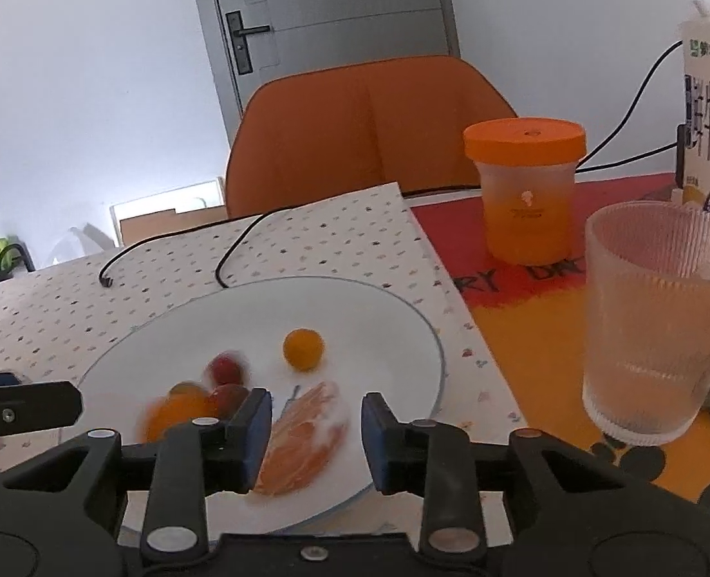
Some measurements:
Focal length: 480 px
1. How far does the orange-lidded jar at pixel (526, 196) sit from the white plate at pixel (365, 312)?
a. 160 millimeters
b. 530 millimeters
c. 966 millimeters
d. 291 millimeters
a
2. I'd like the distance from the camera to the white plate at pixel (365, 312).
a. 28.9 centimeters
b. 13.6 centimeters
a
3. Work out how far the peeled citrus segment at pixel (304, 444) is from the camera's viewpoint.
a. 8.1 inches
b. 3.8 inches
a
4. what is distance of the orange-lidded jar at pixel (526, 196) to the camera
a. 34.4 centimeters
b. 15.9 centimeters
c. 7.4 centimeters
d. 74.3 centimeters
a
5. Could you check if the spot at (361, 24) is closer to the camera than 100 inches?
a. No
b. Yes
b
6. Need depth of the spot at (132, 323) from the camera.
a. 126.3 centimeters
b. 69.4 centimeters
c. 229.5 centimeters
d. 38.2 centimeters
d
